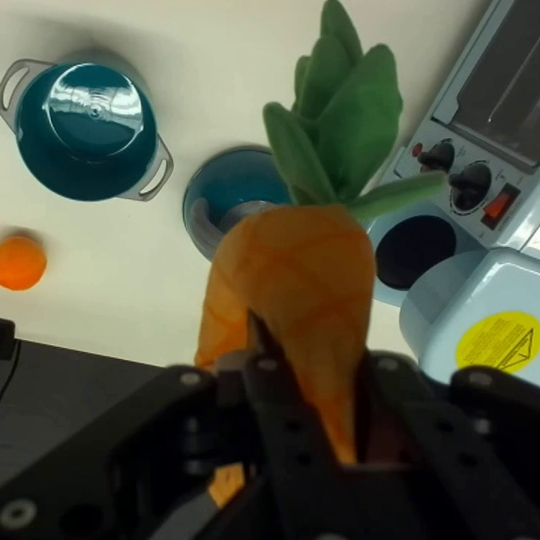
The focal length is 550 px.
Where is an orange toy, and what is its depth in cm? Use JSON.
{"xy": [14, 257], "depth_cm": 54.5}
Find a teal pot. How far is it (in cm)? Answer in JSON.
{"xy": [78, 115], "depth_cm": 50.4}
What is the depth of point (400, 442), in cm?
10.0
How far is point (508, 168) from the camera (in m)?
0.390
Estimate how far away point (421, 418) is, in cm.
10.0
